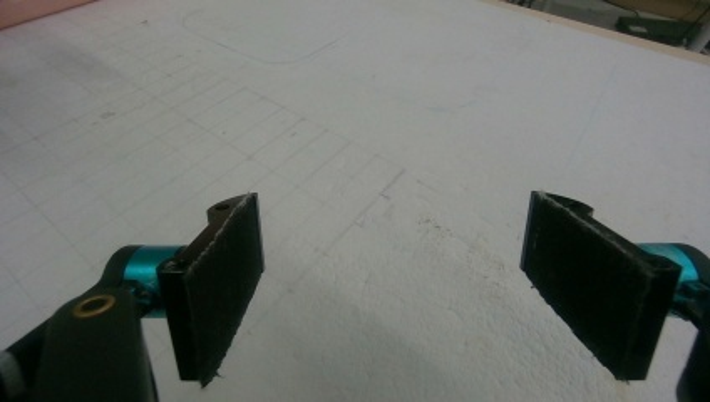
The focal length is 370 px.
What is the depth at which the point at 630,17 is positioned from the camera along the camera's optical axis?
179.6cm

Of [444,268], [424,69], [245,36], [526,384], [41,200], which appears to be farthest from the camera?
[245,36]

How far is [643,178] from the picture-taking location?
0.690ft

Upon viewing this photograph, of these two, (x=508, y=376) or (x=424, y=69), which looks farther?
(x=424, y=69)

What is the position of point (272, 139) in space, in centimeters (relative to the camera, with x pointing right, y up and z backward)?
(-5.1, 3.8, -22.6)

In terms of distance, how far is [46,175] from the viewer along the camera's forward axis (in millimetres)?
204

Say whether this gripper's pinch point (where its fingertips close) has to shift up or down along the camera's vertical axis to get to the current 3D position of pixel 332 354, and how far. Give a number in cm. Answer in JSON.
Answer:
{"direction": "down", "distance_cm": 5.4}

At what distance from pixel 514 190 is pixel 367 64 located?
0.154 m

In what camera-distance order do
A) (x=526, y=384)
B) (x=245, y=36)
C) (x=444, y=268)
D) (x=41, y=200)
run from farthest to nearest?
1. (x=245, y=36)
2. (x=41, y=200)
3. (x=444, y=268)
4. (x=526, y=384)

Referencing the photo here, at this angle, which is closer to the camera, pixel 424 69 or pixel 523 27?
pixel 424 69

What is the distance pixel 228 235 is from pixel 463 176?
156mm

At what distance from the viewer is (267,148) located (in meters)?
0.222

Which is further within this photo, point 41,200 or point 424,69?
point 424,69

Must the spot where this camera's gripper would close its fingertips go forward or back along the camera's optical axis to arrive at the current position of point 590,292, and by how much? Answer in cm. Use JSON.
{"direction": "back", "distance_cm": 3.6}

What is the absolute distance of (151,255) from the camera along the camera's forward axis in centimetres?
7.5

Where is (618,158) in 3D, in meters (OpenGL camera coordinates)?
(0.162, 0.026, -0.221)

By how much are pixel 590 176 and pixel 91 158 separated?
0.293 meters

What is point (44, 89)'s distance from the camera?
0.848 feet

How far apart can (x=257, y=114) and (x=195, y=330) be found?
198 mm

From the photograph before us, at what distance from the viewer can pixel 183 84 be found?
265 mm

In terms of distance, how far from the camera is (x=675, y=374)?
140mm

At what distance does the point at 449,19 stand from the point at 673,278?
0.341 m

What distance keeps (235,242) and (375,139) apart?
6.13 inches

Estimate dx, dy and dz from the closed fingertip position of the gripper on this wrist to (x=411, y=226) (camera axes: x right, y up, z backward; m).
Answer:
(0.020, -0.007, -0.072)

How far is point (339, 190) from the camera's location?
0.657ft

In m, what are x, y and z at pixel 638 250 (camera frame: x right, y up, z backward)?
(0.054, -0.009, -0.069)

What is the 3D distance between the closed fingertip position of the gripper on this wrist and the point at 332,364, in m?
0.066
